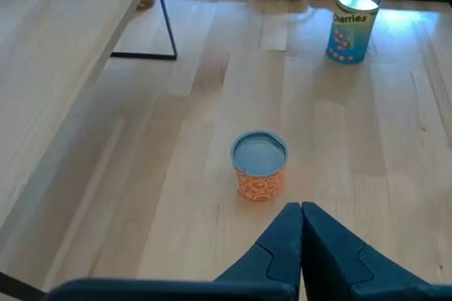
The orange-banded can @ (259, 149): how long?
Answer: ~83 mm
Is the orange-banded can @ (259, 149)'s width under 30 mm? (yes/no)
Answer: no
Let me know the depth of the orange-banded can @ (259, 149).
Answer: ~388 mm
